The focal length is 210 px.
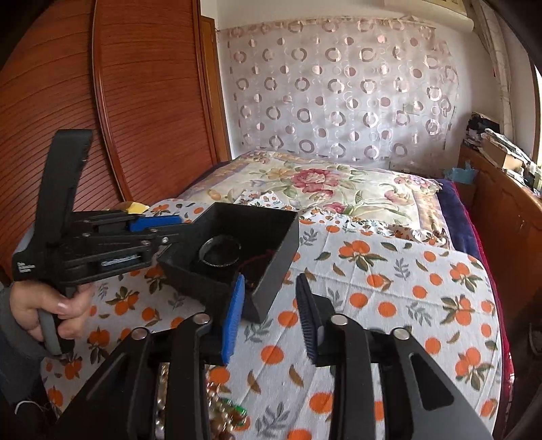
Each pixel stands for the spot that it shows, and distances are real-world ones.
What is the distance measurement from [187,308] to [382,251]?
0.26 meters

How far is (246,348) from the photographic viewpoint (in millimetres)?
177

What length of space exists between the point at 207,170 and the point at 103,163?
0.72m

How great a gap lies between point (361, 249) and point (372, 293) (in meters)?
0.07

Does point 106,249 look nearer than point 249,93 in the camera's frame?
Yes

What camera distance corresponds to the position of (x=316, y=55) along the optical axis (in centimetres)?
138.9

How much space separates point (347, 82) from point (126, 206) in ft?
6.30

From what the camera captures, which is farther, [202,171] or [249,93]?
[249,93]

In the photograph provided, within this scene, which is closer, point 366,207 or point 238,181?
point 366,207

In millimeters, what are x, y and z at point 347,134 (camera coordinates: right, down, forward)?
(739, -894, 1759)

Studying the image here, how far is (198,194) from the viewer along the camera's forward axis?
0.93m

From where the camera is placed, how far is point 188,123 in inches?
41.74

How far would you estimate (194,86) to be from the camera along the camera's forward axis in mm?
1007

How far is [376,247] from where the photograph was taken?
264mm

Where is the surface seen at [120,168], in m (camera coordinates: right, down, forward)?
(-0.672, -0.269, 0.730)

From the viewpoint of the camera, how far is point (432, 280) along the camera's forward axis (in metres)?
0.20

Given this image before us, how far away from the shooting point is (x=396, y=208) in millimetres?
810
